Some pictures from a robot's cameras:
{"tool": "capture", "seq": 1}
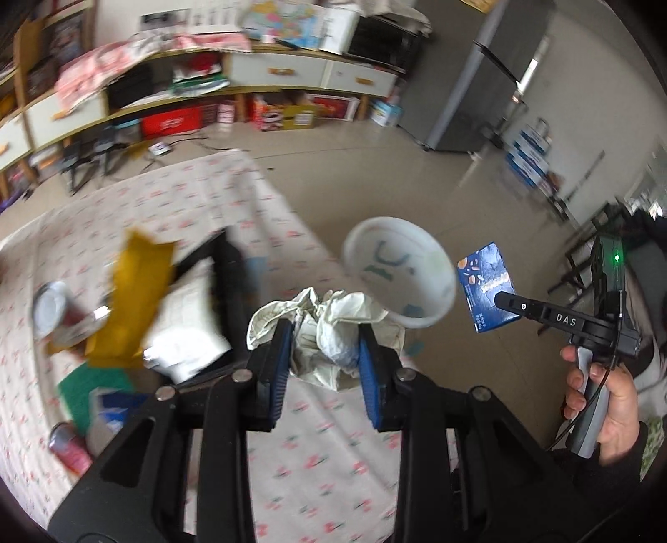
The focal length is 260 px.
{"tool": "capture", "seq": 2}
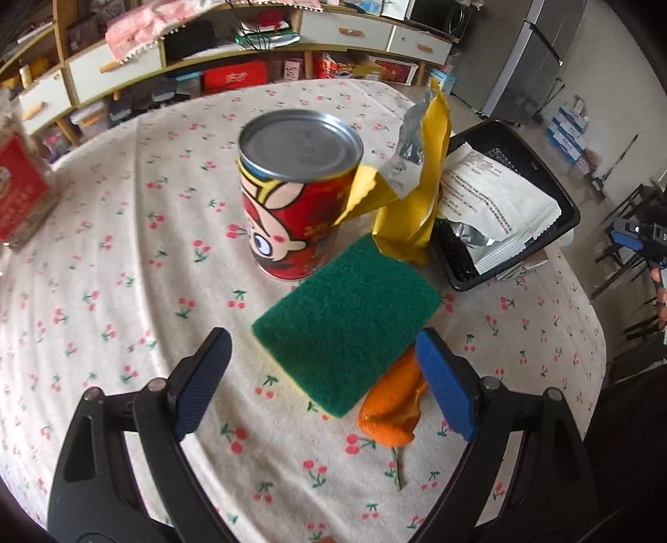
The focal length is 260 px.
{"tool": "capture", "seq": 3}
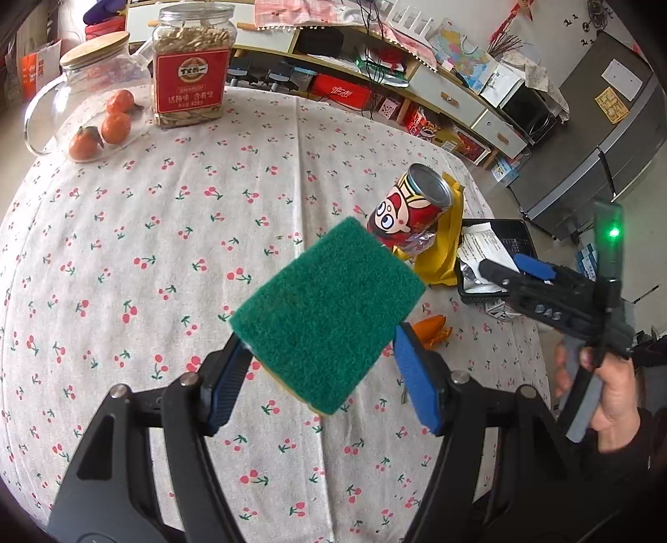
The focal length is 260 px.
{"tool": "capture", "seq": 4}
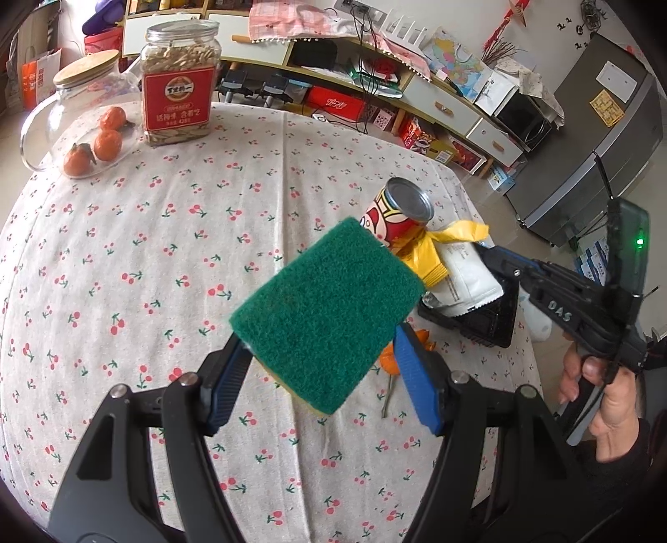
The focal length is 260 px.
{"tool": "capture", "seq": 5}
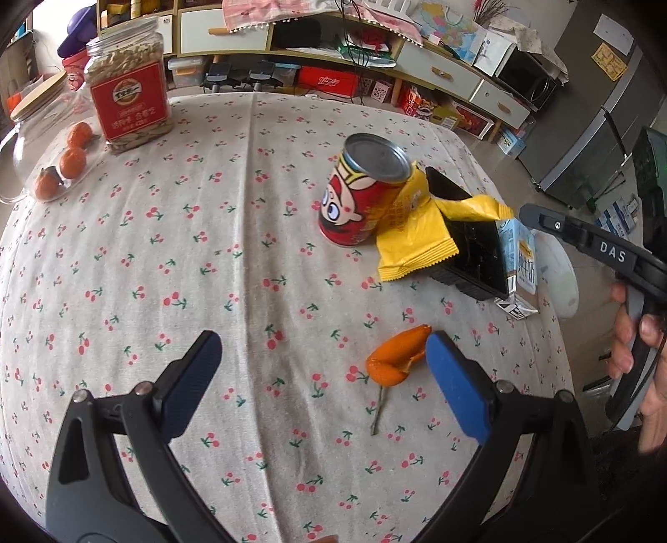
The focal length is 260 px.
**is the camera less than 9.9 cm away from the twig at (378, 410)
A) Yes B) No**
B

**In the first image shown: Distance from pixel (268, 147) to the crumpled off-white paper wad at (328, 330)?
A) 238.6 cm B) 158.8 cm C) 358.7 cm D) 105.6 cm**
D

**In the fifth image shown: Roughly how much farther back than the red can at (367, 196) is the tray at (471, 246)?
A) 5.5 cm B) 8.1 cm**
A

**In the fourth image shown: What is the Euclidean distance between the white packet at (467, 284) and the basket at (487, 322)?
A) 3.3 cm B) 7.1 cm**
B

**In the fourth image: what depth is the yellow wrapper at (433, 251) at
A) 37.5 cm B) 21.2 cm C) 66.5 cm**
B

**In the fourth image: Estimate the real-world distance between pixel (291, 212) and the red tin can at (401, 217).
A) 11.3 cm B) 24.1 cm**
A

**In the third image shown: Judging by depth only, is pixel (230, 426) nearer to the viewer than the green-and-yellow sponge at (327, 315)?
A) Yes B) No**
B

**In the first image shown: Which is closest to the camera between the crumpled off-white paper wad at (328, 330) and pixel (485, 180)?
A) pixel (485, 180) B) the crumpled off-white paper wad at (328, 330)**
B

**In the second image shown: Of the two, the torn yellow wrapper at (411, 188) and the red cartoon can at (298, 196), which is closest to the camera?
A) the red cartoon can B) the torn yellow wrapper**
A

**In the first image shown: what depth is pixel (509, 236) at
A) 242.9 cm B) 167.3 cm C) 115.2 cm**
C

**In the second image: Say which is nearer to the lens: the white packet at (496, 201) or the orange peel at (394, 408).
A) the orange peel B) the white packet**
A

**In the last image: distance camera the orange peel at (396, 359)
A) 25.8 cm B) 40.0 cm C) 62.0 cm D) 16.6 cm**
D

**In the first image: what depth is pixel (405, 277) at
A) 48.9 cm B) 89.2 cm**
A

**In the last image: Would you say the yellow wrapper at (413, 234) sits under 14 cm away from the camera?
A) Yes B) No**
B

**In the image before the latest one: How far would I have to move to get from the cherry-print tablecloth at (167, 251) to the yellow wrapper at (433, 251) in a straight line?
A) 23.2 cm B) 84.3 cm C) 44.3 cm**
A

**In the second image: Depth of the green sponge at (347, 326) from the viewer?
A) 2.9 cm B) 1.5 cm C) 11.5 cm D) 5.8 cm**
C

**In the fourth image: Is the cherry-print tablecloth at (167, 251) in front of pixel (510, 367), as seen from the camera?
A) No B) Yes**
B

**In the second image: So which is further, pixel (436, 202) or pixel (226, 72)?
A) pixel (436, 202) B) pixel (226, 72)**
B

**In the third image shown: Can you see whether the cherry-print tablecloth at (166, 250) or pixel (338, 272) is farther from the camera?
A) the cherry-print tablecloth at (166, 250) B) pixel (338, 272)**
A

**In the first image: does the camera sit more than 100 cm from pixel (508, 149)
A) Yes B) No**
A

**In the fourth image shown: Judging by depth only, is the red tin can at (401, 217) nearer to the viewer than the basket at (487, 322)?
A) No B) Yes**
B

